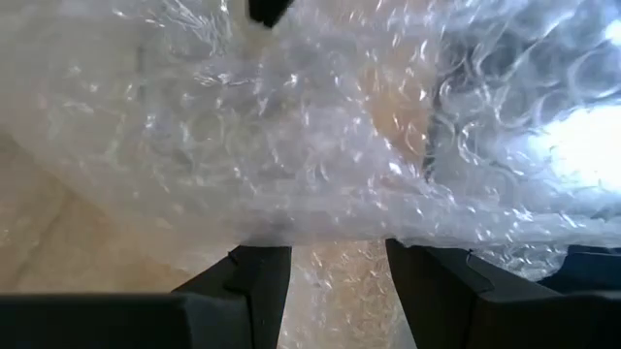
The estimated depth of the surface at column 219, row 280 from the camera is six centimetres.
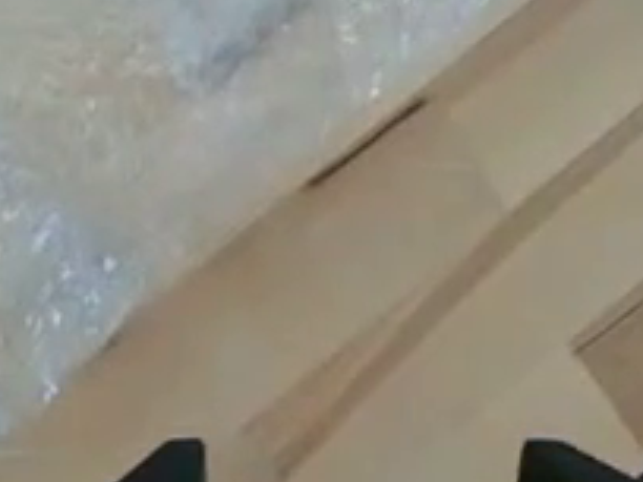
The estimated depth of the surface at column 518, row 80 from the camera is twenty-nine centimetres.
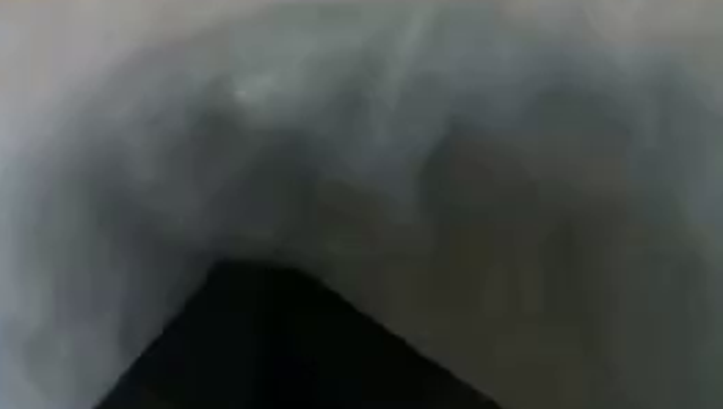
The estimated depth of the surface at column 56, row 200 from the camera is twelve centimetres.
